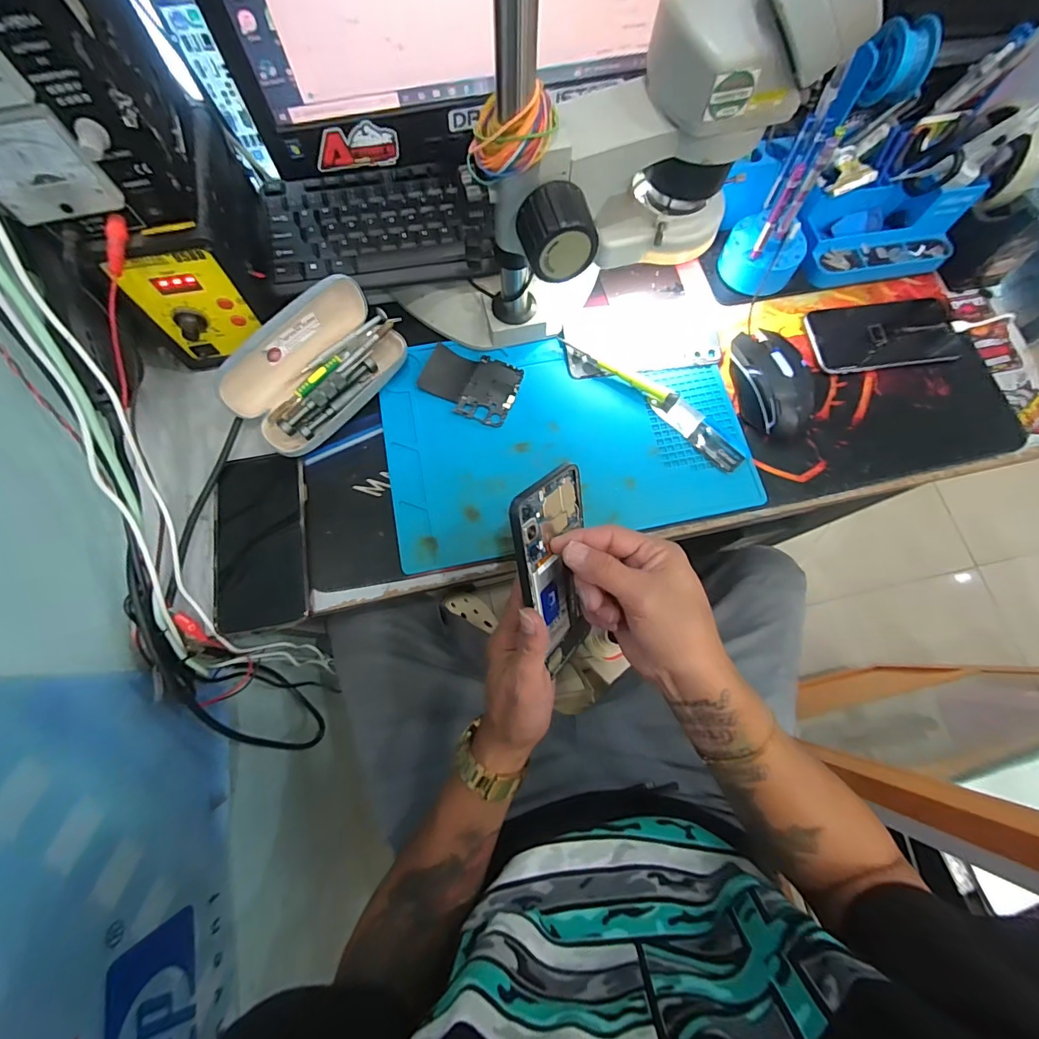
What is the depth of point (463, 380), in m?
0.450
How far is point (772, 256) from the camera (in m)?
0.446
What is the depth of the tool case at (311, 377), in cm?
42.3
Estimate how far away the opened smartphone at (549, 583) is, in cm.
34.2
